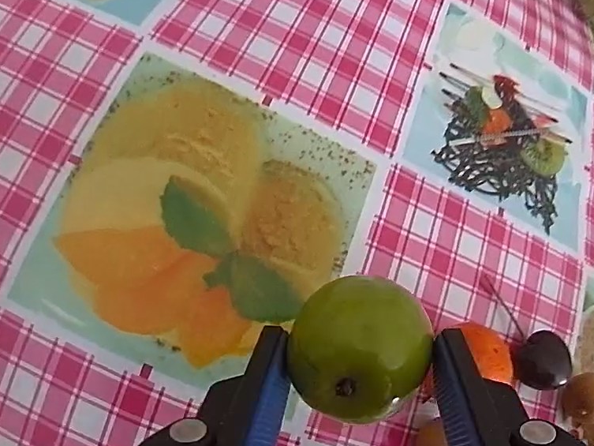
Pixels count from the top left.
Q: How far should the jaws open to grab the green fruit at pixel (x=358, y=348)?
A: 0.033 metres
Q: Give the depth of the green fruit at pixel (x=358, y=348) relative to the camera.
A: 0.103 metres
